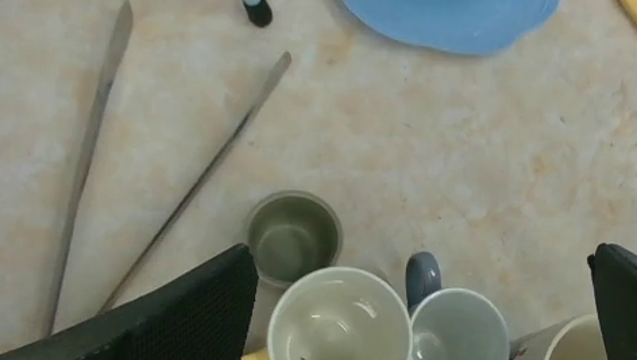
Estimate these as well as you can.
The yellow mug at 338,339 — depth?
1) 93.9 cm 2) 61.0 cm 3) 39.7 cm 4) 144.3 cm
3) 39.7 cm
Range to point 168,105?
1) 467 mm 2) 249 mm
1) 467 mm
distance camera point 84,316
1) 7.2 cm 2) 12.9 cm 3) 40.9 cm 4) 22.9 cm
3) 40.9 cm
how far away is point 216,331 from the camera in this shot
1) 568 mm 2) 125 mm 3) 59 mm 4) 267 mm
2) 125 mm
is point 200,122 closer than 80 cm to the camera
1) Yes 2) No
1) Yes
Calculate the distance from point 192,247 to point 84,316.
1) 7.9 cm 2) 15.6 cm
1) 7.9 cm
